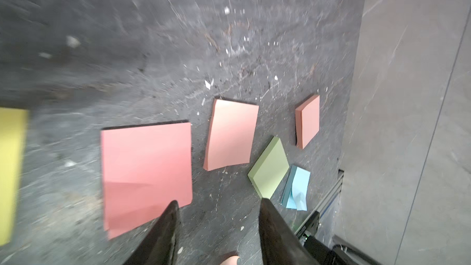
1. How close are the fingertips to the pink page @ 146,169, distance-wise? Answer in inches.
3.4 in
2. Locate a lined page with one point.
I can't find the lined page in this picture.
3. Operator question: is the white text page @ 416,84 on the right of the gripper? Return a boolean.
I'd need a view that shows the white text page, and this one doesn't.
